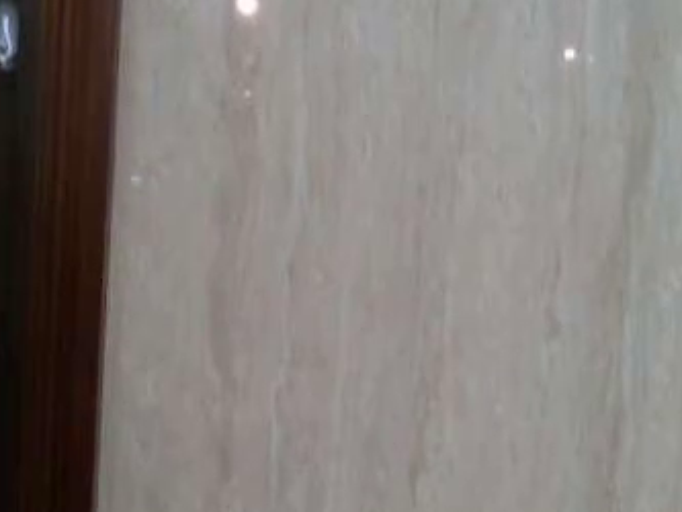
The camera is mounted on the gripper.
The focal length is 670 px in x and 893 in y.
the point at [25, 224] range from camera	0.497 m
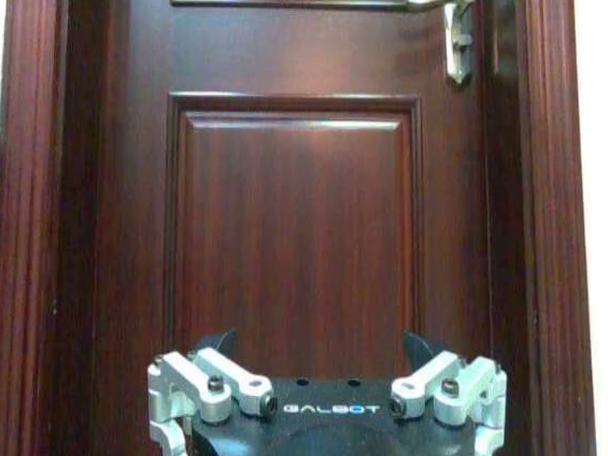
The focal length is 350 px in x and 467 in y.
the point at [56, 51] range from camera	0.509 m
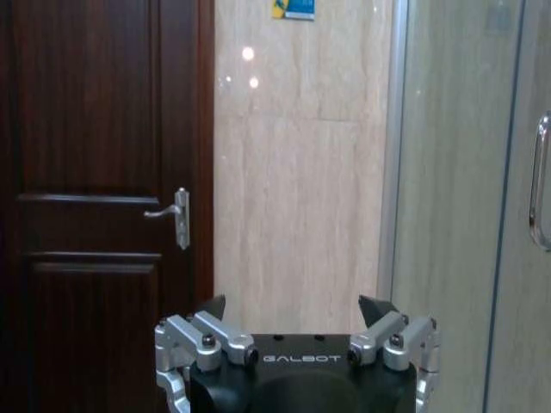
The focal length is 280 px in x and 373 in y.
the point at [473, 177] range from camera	0.542 m
